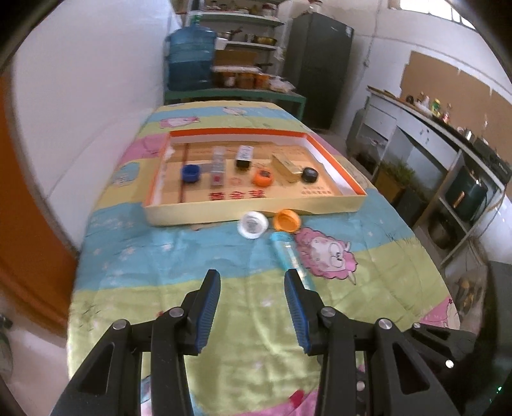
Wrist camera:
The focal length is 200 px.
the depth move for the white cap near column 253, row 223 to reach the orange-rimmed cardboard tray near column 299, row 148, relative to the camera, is farther
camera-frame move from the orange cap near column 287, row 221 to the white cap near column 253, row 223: 40 mm left, 2 mm down and 9 mm back
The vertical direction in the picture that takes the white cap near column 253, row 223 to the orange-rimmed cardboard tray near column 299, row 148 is up.
